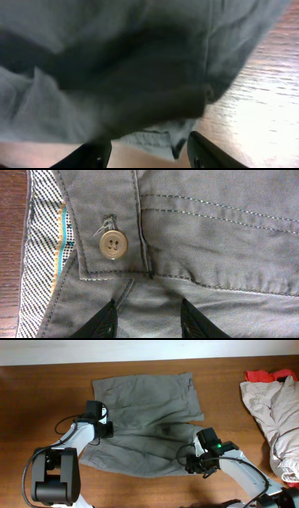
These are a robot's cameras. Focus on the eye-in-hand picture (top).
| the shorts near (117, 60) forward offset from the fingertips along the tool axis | 2.7 cm |
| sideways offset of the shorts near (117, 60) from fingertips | Left 2.1 cm |
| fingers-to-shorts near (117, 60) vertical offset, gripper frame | Up 4.3 cm |
